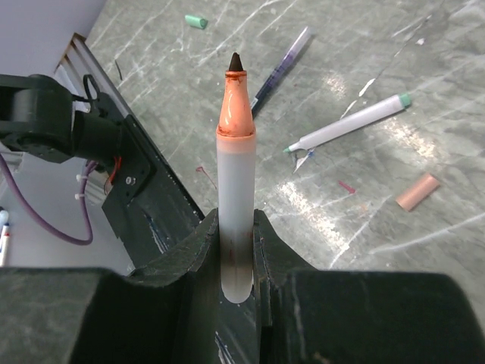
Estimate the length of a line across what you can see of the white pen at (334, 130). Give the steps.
True size ≈ 10.9 cm
Edge pixels: (288, 152), (409, 97)
Apparent size = √((409 - 288)² + (152 - 97)²) = 133 px
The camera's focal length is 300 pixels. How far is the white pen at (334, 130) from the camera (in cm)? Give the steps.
Depth = focal length × true size / apparent size = 300 × 10.9 / 133 = 24.6 cm
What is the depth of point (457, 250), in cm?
20.5
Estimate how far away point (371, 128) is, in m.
0.248
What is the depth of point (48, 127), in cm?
32.4
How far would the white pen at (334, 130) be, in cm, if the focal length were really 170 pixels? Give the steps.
Depth = focal length × true size / apparent size = 170 × 10.9 / 133 = 13.9 cm
